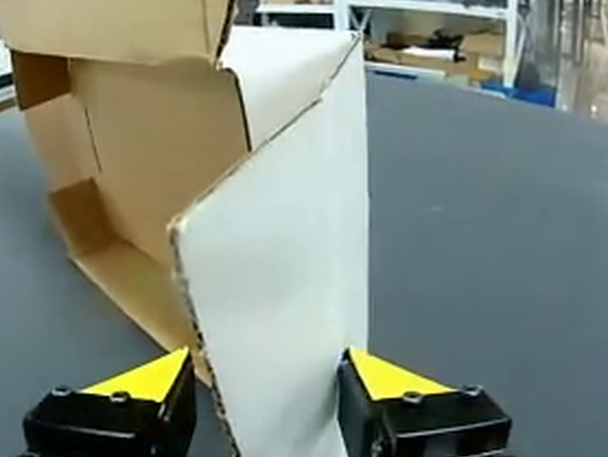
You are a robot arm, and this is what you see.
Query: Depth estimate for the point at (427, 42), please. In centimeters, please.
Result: 275.2
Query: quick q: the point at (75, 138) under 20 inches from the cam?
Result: yes
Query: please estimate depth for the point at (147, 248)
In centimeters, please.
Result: 26.3
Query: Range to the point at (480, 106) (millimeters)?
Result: 498
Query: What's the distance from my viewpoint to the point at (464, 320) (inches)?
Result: 8.3
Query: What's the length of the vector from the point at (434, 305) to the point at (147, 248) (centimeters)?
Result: 16.5
